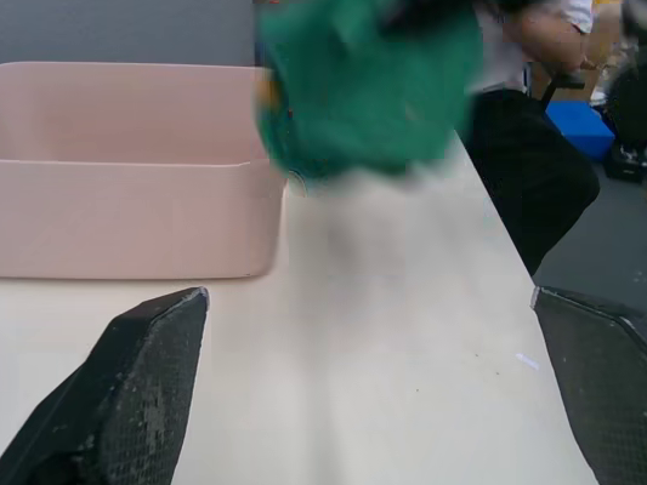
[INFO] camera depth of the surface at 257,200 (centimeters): 29.3
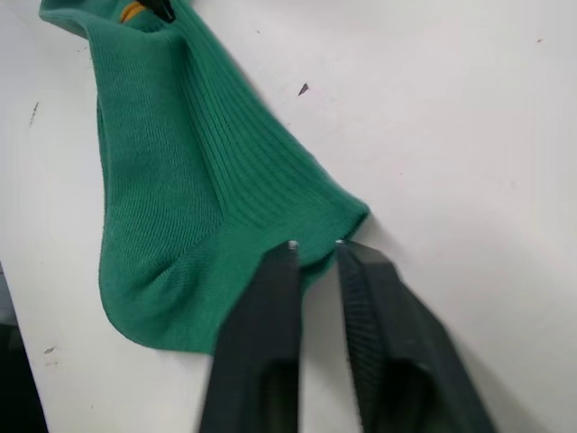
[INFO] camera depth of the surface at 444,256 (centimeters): 12.0
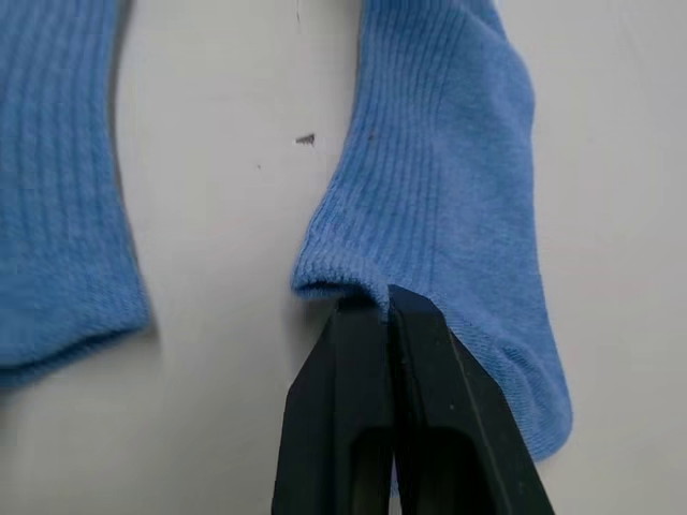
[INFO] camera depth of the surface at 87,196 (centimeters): 9.0
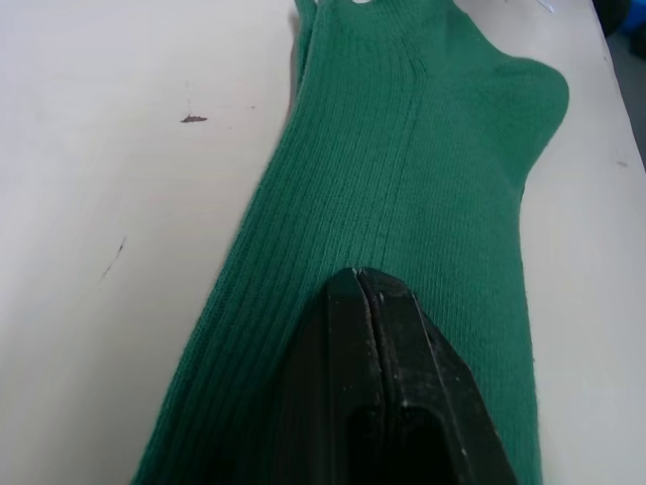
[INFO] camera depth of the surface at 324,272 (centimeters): 9.1
